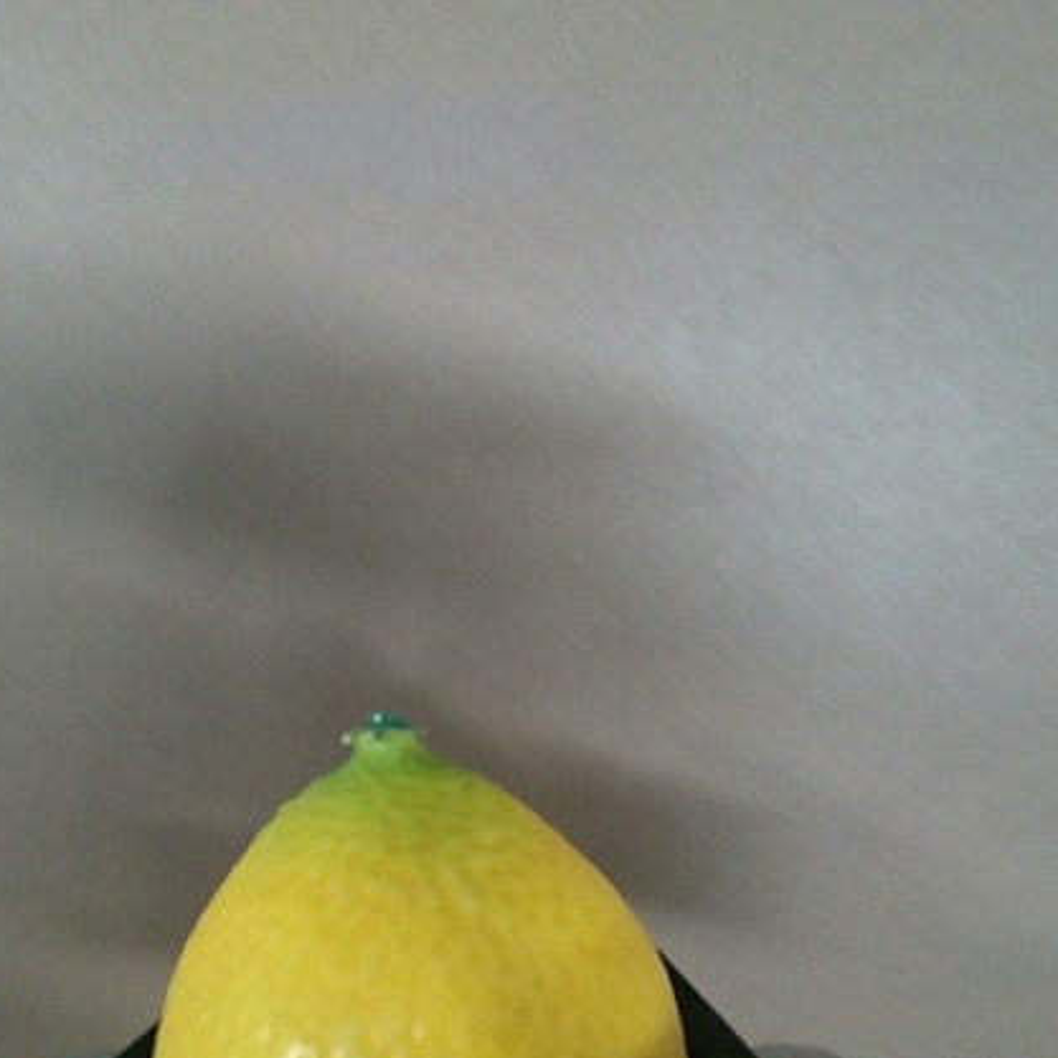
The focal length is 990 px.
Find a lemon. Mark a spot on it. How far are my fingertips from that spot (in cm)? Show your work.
Where the fingertips would meet: at (454, 970), depth: about 16.4 cm
Lemon: at (419, 1026), depth: about 10.1 cm
Ahead = object depth - fingertip depth = 10.1 - 16.4 = -6.3 cm
Right of the fingertips: about 0.1 cm
Down from the fingertips: about -1.7 cm
Distance = sqrt(ahead^2 + right^2 + down^2) = sqrt((-6.3)^2 + 0.1^2 + (-1.7)^2) = 6.5 cm
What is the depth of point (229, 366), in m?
0.190
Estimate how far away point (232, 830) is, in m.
0.209
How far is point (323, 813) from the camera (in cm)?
12.4
